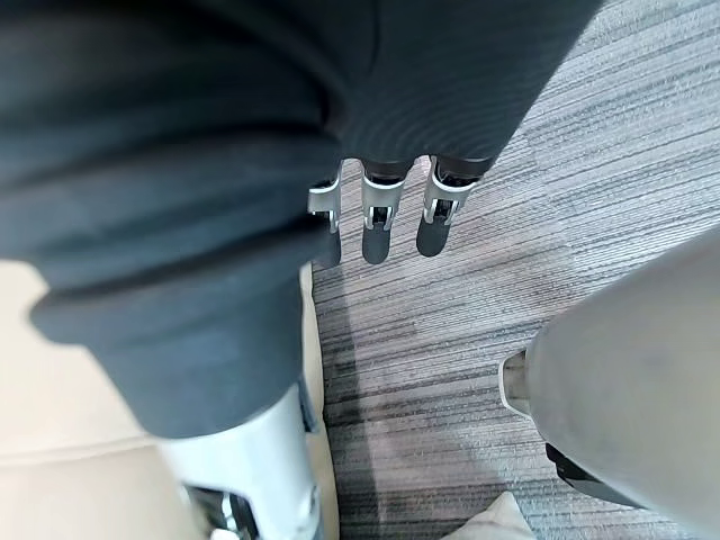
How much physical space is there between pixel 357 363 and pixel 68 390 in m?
0.37

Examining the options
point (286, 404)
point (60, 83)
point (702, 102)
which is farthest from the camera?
point (702, 102)

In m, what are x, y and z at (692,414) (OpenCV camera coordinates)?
(0.072, 0.027, 0.070)

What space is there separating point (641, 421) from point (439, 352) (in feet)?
1.39

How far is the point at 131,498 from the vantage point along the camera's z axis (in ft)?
0.83

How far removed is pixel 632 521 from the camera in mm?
380

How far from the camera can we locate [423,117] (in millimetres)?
72

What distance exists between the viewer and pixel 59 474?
0.24 m

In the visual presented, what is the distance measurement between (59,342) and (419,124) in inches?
3.08

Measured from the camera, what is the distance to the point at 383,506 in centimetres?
49.5

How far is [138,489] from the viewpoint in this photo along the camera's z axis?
0.847 feet

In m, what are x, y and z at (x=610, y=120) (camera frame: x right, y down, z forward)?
(0.350, -0.222, 0.458)

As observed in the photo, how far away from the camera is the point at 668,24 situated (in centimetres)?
44.3

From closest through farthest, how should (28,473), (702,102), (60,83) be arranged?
(60,83) < (28,473) < (702,102)

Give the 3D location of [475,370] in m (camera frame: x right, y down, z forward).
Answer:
(0.173, 0.120, 0.475)

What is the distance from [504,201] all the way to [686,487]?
0.48m

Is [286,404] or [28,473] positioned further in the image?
[28,473]

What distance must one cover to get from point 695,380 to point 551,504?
0.46 m

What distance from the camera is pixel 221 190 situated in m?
0.05

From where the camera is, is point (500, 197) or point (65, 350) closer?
point (65, 350)

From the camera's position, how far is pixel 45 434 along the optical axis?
0.25 m

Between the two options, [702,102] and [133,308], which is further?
[702,102]

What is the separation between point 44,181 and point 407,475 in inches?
21.37
